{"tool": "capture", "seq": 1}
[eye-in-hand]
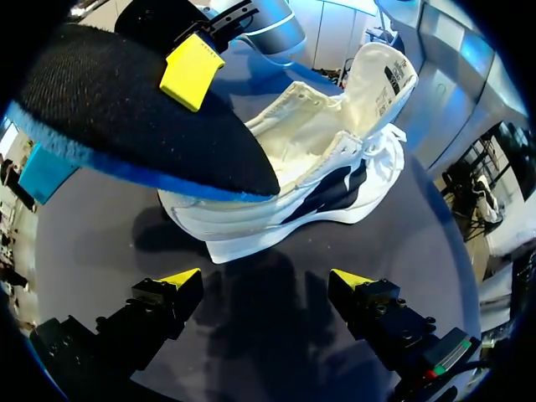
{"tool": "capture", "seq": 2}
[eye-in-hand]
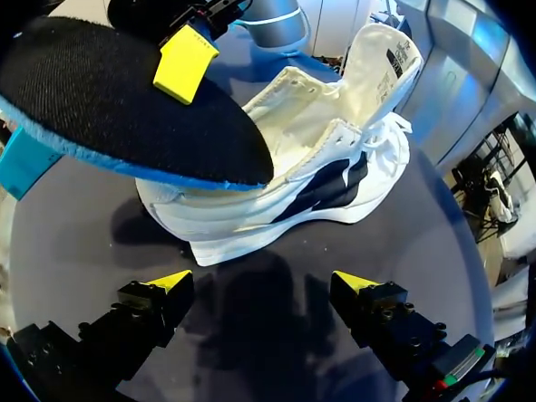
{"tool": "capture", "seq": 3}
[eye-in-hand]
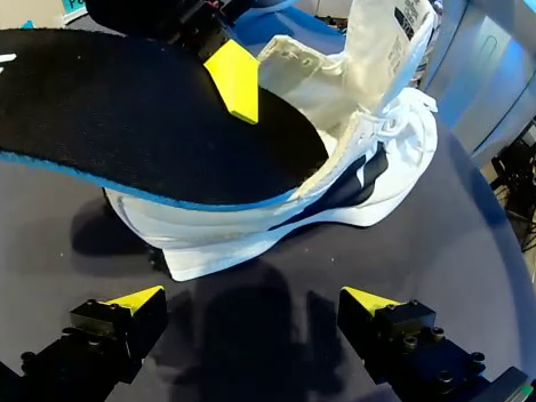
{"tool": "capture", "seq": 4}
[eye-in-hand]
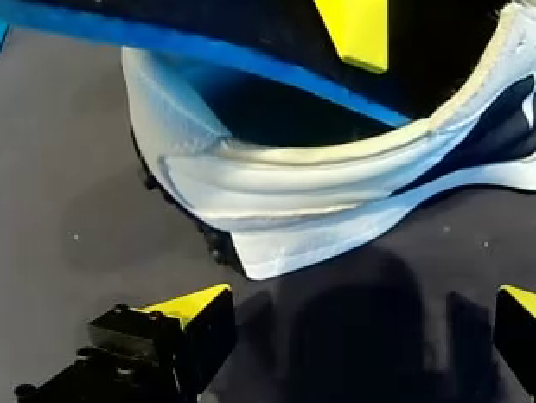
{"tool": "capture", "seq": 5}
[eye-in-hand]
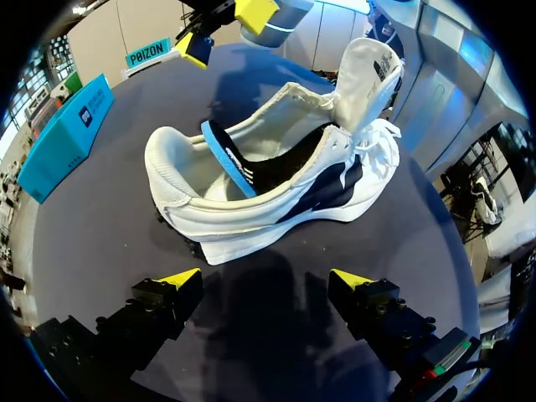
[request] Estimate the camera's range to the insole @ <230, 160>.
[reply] 3.4 inches
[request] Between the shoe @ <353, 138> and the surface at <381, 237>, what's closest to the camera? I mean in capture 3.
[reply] The shoe @ <353, 138>
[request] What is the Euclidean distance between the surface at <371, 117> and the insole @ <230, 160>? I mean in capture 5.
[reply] 3.6 inches
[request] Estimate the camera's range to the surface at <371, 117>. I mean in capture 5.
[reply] 3.5 inches
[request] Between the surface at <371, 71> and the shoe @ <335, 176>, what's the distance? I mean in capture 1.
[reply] 3.8 inches
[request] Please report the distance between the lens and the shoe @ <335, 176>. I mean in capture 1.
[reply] 4.8 inches
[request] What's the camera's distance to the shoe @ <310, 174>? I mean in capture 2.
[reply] 4.2 inches
